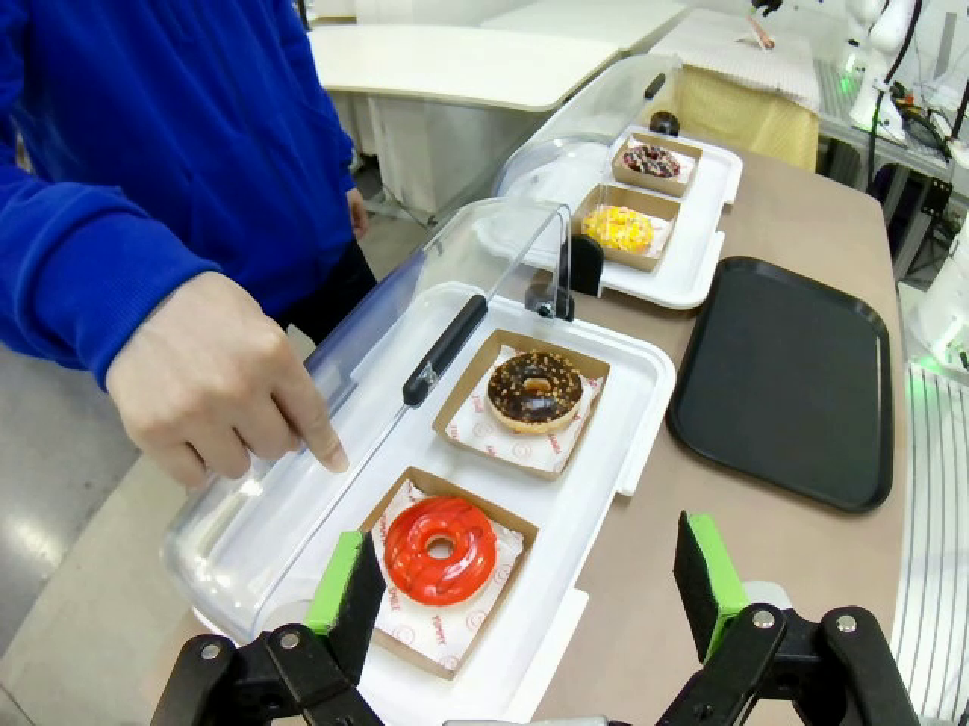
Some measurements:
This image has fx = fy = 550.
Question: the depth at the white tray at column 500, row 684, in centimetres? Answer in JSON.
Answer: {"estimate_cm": 37.5}

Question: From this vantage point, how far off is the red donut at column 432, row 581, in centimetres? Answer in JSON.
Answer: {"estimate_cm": 39.9}

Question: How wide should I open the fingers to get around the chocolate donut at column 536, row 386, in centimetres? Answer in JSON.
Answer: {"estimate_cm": 9.1}

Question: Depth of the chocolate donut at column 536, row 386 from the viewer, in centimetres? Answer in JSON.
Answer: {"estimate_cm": 53.4}

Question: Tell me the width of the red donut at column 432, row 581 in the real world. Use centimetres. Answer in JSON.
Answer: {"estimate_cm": 9.1}

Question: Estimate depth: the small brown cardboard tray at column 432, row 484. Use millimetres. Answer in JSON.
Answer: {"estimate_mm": 470}

